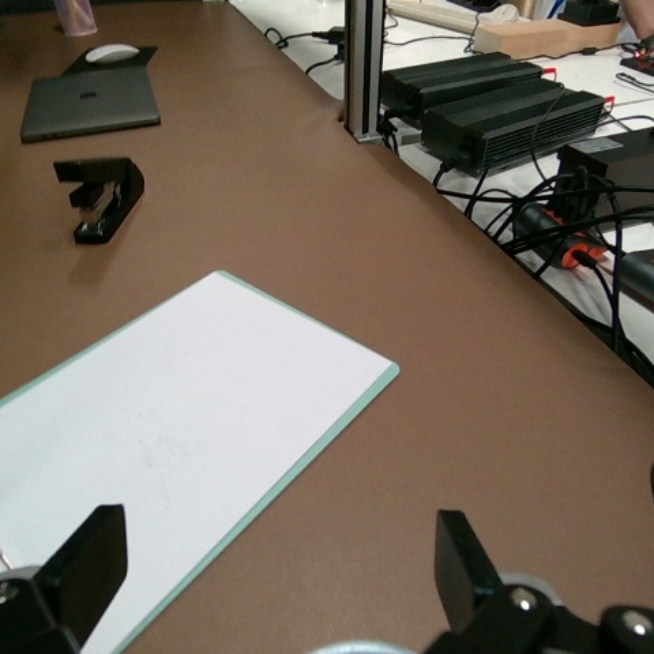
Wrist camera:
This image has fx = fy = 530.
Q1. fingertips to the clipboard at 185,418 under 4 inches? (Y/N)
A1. N

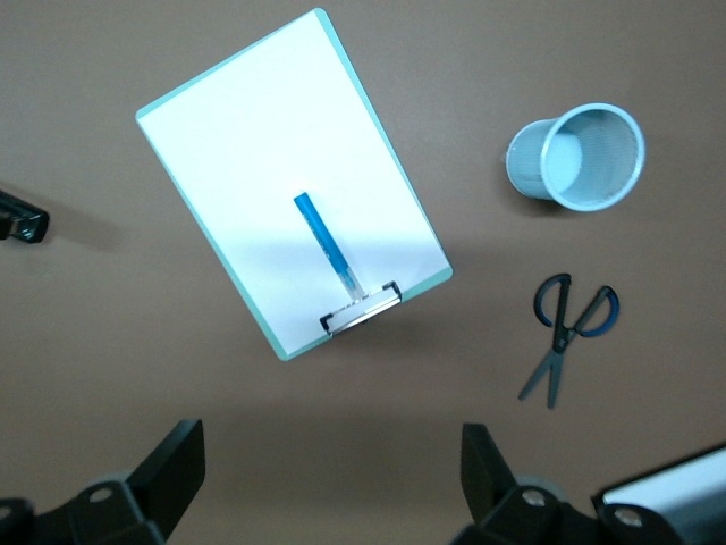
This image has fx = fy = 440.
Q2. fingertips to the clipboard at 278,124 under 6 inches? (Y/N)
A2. N

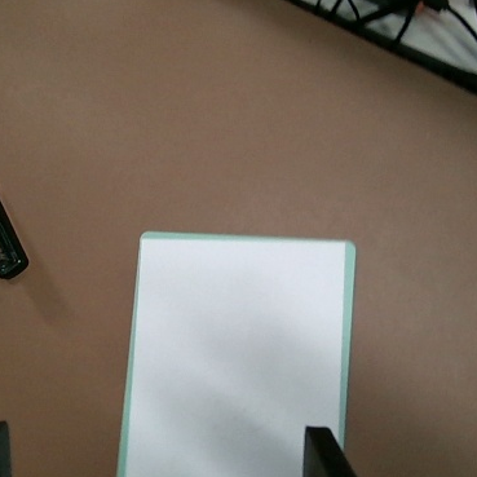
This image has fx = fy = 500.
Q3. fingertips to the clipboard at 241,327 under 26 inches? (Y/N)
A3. Y

